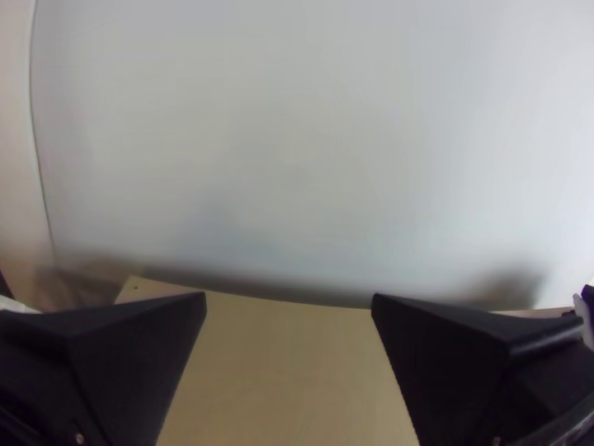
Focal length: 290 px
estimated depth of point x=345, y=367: 37.6cm
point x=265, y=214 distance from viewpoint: 51.1cm
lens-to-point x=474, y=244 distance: 55.3cm
